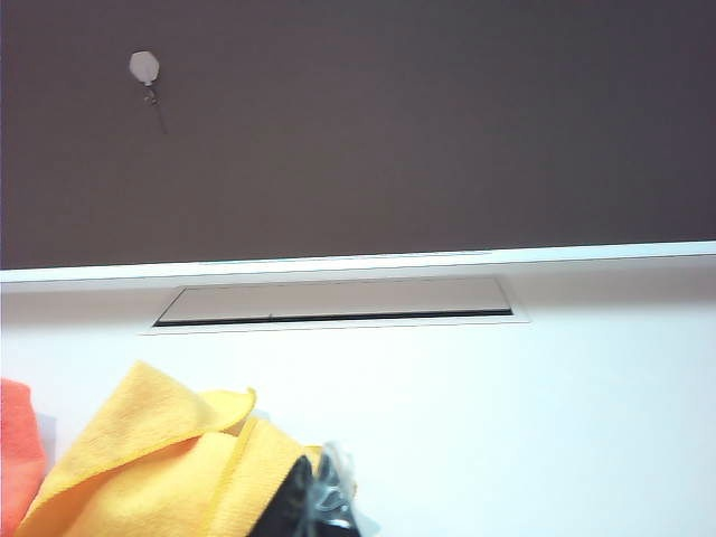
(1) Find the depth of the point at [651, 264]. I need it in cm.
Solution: Approximately 60.3 centimeters.
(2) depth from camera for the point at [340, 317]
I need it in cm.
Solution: I'd say 52.9 centimeters.
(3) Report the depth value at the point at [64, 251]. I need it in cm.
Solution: It's about 63.7 centimeters away.
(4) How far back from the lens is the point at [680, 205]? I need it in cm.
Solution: Close to 59.1 centimeters.
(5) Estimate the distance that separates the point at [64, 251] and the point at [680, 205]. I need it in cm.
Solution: 74.3 centimeters or so.
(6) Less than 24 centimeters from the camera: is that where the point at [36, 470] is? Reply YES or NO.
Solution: NO
